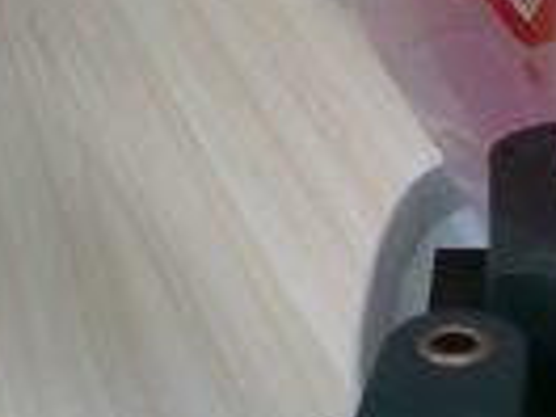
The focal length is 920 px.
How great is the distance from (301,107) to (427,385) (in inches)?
11.72

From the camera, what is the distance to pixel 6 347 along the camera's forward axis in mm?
337

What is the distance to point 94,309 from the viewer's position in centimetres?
33.4

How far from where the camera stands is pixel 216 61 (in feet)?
1.28

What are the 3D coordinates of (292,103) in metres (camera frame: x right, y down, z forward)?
(0.007, -0.041, 0.365)

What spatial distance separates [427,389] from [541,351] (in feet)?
0.05

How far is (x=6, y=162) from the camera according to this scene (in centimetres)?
39.1

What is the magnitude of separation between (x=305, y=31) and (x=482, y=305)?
1.014 ft

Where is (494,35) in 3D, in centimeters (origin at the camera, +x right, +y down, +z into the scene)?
(3.1, -2.5, 12.7)

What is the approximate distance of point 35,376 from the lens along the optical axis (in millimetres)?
326

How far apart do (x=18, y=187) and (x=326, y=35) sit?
131 millimetres

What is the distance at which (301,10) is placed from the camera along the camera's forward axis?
396 mm

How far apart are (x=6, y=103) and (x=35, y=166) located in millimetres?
44

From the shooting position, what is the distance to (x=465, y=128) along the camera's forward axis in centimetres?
13.7

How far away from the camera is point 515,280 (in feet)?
0.26

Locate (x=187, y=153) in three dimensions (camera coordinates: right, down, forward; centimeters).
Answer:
(-3.2, -2.1, 36.5)

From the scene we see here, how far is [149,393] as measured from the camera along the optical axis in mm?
308
